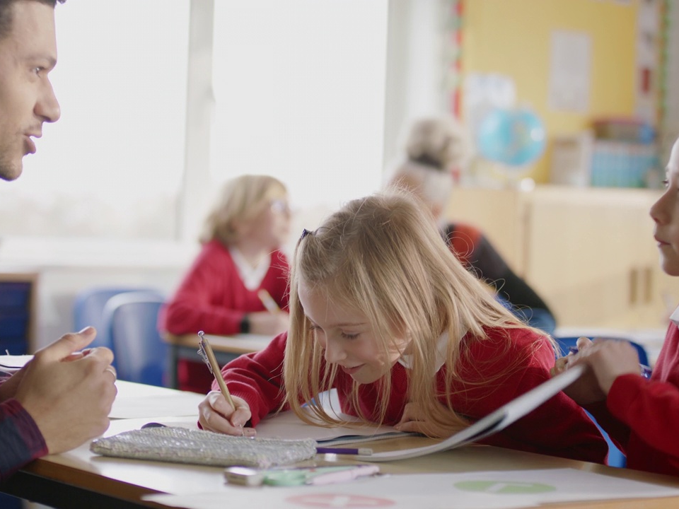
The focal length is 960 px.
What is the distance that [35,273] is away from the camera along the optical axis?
3646mm

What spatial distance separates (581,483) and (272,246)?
107 inches

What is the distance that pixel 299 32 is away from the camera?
5100 mm

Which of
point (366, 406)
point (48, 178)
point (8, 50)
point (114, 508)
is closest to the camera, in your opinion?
point (114, 508)

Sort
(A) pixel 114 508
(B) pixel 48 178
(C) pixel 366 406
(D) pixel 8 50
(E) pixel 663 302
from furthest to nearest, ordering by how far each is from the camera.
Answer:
1. (E) pixel 663 302
2. (B) pixel 48 178
3. (C) pixel 366 406
4. (D) pixel 8 50
5. (A) pixel 114 508

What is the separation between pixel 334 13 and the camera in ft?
17.0

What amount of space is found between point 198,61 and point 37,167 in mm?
985

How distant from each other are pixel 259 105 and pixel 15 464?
13.1ft

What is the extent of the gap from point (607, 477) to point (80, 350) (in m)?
0.73

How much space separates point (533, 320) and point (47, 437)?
2400mm

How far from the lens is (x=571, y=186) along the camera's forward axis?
5.47 m

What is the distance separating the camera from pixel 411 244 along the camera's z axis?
4.84 feet

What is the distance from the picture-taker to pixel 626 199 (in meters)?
5.27

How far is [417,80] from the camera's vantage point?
540 cm

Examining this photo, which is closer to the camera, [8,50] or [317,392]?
[8,50]

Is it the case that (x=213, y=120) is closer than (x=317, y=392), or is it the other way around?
(x=317, y=392)

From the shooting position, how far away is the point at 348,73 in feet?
17.3

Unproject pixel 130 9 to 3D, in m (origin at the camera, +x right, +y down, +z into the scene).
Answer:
(-1.01, -1.19, 4.65)

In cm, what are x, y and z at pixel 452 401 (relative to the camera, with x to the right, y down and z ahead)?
(17, 22, 144)

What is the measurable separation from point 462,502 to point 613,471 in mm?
304

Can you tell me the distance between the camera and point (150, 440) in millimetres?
1230

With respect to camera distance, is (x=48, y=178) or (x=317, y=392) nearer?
(x=317, y=392)

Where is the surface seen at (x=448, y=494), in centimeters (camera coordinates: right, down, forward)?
(12, 26, 103)
